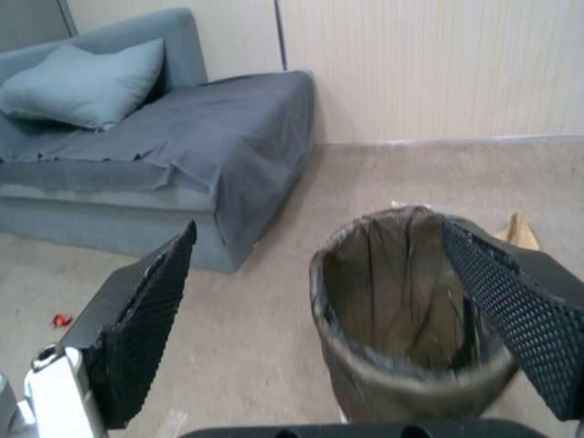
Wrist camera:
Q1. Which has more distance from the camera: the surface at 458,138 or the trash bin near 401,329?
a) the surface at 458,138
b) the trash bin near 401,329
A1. a

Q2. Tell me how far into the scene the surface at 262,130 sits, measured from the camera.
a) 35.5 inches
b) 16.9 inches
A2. a

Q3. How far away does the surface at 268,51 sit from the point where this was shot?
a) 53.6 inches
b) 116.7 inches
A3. a

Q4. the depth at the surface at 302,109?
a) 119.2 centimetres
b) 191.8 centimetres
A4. a

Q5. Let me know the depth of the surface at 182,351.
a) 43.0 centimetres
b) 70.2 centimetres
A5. b

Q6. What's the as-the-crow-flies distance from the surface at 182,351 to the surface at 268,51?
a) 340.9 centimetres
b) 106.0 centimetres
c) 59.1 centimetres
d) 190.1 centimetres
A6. b

